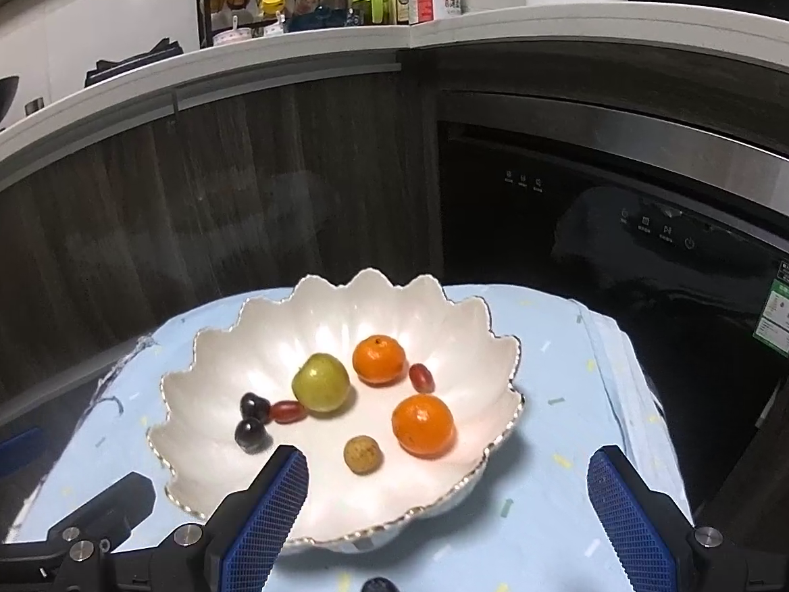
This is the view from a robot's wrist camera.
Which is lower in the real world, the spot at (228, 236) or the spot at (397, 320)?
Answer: The spot at (397, 320)
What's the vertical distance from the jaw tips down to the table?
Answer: 147mm
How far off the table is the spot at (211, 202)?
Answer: 116mm
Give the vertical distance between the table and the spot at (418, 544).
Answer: 0mm
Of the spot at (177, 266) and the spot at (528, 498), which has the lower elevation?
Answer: The spot at (528, 498)
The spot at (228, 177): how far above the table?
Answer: 144mm
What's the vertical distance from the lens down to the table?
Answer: 253mm
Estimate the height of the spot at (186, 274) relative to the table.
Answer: 24mm
